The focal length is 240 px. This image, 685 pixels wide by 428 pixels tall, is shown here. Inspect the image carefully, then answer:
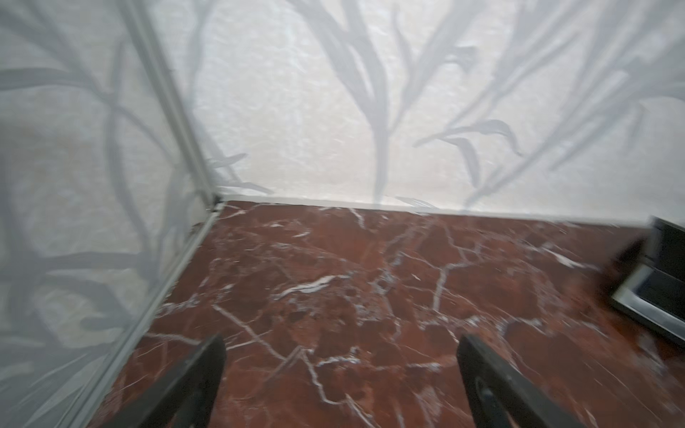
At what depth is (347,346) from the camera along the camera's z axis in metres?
0.325

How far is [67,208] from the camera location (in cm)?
30.0

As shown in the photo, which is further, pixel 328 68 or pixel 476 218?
pixel 476 218

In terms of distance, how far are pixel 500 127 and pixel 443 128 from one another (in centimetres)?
10.1

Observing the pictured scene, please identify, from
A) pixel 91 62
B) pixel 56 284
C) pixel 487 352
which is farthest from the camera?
pixel 91 62

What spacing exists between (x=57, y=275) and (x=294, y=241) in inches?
12.08

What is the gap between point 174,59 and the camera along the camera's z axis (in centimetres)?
40.5

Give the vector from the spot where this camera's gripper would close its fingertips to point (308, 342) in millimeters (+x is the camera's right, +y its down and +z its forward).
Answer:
(-44, 115, 234)

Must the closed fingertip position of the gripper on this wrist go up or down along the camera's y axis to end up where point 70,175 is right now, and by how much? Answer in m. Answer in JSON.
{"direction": "up", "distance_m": 0.095}

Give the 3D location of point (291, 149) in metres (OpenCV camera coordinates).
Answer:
(-0.103, -0.121, 0.495)

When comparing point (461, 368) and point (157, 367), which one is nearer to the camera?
point (461, 368)

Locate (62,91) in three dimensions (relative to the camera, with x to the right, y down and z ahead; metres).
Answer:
(-0.337, -0.137, 0.289)

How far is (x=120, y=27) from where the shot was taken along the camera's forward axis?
350 millimetres

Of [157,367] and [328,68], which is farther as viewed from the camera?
[328,68]

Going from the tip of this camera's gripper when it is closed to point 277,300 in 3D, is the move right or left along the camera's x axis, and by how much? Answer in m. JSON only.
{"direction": "left", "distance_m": 0.098}

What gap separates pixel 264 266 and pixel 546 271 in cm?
48.6

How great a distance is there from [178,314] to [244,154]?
0.301 m

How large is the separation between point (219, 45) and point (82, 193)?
0.923ft

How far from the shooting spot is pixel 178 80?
42.4 centimetres

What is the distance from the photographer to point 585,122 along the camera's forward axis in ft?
1.395

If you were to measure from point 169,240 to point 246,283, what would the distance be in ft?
0.682

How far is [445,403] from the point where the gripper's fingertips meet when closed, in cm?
27.5

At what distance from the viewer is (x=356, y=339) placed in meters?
0.332

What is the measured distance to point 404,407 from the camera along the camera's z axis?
0.914ft

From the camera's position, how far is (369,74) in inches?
15.81

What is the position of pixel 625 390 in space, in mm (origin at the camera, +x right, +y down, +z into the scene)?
(349, 204, 293)

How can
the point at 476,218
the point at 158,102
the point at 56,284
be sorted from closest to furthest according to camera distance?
the point at 56,284 → the point at 158,102 → the point at 476,218
